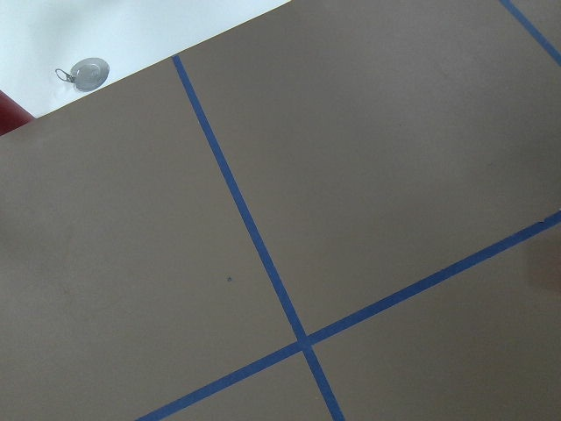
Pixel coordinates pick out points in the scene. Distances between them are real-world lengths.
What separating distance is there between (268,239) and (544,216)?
0.285 metres

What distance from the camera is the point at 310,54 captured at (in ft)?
1.690

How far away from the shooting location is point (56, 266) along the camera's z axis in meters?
0.466

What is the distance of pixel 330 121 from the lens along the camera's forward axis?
481mm

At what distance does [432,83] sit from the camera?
480 millimetres

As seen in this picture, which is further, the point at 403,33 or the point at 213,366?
the point at 403,33

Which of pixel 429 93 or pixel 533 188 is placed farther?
pixel 429 93

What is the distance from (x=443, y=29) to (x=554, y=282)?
1.052 ft

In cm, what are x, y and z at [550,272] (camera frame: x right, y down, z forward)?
(26.3, 5.9, 39.5)

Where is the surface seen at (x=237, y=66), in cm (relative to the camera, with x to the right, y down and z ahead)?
(-5.6, -18.8, 52.4)

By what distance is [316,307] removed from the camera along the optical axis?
0.414 meters

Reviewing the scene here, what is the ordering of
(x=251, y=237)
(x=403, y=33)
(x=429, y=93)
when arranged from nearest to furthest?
(x=251, y=237), (x=429, y=93), (x=403, y=33)

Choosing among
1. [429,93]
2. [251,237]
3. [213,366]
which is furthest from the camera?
[429,93]

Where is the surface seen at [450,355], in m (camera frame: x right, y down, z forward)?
(0.160, 0.135, 0.384)

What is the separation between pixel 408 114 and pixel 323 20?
0.576 feet

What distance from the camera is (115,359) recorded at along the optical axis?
42.3cm

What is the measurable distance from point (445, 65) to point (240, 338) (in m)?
0.393

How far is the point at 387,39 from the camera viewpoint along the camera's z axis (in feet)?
1.668

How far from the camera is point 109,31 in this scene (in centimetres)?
62.0

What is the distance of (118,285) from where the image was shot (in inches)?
17.68

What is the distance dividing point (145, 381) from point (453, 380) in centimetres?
29.9

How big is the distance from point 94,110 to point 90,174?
0.303 ft

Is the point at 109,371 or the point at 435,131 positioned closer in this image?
the point at 109,371
